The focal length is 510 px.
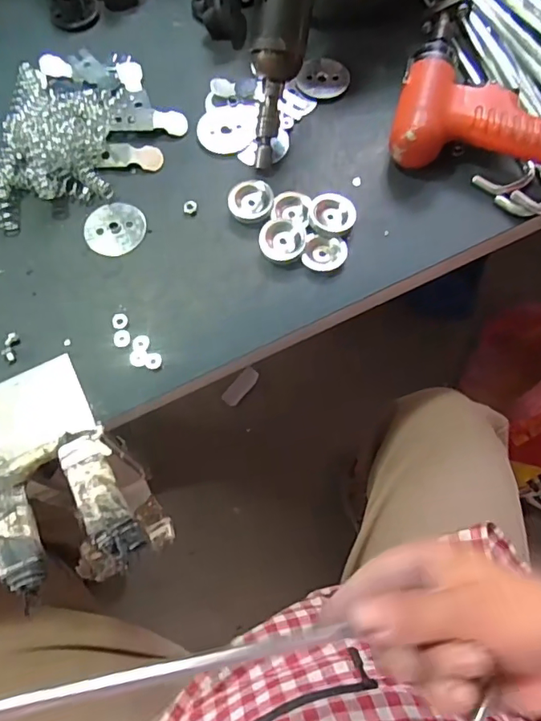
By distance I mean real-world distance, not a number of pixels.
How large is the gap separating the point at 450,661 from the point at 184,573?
2.259 feet

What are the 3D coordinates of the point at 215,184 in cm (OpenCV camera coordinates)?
(-4.4, -14.2, 40.8)

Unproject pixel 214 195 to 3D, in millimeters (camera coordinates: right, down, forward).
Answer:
(-44, -131, 403)

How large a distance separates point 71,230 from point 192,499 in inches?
23.00

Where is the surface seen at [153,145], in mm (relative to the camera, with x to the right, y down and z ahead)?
(-97, -177, 418)

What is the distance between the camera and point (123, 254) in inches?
15.16

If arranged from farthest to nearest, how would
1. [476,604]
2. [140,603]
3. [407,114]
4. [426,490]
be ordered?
1. [140,603]
2. [426,490]
3. [407,114]
4. [476,604]

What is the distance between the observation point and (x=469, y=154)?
42.2 cm

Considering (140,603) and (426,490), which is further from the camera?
(140,603)

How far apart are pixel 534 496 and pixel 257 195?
0.692m

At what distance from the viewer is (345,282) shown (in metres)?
0.380

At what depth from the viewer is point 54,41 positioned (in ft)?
1.516

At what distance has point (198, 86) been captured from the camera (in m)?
0.445

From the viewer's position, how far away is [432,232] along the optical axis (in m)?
0.396

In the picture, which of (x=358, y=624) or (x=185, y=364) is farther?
(x=185, y=364)

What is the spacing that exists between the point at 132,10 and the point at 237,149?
200 mm

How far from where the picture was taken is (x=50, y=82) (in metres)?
0.441

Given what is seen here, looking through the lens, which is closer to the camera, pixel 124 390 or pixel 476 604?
pixel 476 604

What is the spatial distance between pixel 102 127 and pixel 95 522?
1.023 feet

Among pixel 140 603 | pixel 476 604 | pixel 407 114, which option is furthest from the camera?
pixel 140 603

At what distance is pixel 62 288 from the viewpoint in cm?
37.5

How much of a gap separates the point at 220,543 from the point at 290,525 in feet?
0.418

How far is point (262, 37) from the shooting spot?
371 mm
